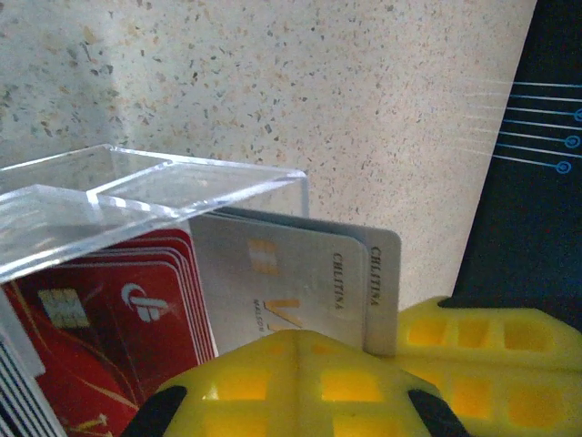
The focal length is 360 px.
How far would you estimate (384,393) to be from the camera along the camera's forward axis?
0.203 ft

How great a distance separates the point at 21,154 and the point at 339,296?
0.313ft

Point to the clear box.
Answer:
(136, 196)

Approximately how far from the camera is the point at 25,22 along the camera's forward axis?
90 mm

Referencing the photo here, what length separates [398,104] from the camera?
259mm

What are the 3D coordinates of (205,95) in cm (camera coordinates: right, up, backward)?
(-3.3, 4.7, -13.5)

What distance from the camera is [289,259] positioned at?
0.092 metres

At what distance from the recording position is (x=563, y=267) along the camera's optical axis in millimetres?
531

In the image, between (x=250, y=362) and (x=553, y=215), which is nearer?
(x=250, y=362)

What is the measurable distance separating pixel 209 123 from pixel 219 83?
1.6cm

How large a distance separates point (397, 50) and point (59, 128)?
0.691 feet

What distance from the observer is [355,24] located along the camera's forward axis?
0.192 m

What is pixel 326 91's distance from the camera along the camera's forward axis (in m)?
0.191

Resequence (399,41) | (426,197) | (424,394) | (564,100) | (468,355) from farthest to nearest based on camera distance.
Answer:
(564,100)
(426,197)
(399,41)
(468,355)
(424,394)

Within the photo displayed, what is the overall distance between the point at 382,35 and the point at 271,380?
214mm

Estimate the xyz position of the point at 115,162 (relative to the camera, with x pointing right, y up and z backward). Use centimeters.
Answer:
(-5.7, 1.8, -11.4)

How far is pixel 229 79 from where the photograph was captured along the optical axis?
0.465 feet

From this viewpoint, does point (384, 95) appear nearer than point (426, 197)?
Yes
